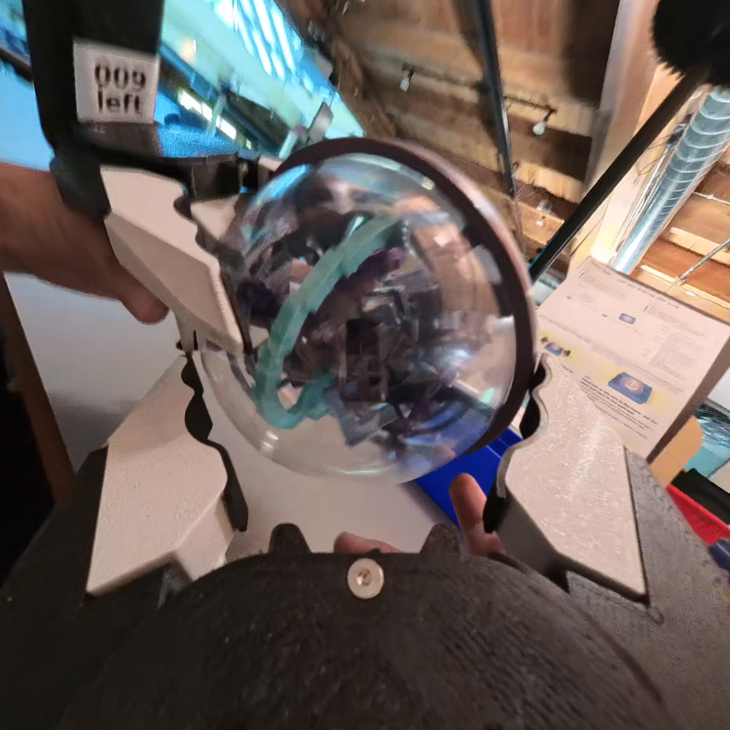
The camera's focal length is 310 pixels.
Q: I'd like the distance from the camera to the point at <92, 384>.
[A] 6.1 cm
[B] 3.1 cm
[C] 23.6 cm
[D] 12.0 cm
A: C
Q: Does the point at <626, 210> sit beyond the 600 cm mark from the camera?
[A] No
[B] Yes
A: A
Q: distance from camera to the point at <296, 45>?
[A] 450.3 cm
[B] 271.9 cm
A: A
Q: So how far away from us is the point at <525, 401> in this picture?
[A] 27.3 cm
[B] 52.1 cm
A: B
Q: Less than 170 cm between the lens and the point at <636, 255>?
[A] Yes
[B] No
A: B
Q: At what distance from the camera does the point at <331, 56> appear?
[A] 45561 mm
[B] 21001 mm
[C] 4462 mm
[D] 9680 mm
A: C
